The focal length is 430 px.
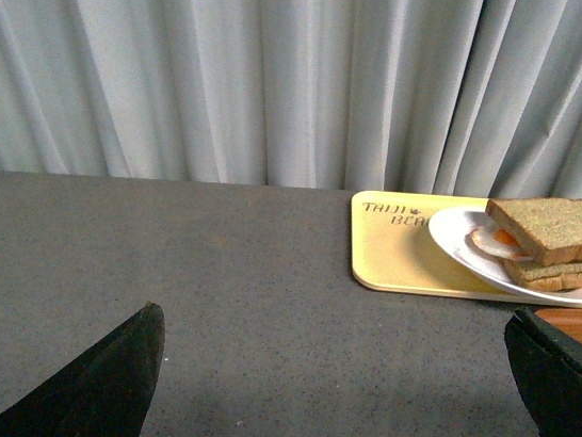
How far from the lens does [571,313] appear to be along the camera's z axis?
433mm

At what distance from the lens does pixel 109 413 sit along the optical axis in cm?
7.6

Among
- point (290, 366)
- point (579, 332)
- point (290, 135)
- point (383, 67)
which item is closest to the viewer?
point (290, 366)

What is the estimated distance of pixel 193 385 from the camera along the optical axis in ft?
1.195

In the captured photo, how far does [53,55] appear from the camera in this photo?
635 millimetres

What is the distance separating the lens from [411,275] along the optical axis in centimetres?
49.6

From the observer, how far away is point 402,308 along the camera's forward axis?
1.474 ft

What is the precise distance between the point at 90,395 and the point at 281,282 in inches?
16.55

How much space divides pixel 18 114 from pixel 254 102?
38.1cm

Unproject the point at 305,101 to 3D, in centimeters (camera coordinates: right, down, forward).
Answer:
(2.1, -16.7, 61.5)

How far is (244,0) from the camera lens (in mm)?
575

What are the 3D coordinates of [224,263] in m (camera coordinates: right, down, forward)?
(-0.082, 0.056, 0.523)

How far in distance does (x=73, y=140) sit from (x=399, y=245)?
0.546 metres

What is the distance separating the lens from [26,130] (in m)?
0.694

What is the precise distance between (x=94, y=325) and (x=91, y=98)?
0.371 metres

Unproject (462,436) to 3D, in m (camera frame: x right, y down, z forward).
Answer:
(0.131, 0.167, 0.317)

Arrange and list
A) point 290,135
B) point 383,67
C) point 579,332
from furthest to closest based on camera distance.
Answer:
point 290,135 → point 383,67 → point 579,332

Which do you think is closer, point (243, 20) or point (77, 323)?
point (77, 323)

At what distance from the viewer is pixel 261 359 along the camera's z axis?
1.273 feet

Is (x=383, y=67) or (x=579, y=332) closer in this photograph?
(x=579, y=332)

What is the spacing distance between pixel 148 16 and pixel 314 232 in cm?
38.0

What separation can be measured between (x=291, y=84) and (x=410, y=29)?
175 mm

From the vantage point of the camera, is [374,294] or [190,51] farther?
[190,51]
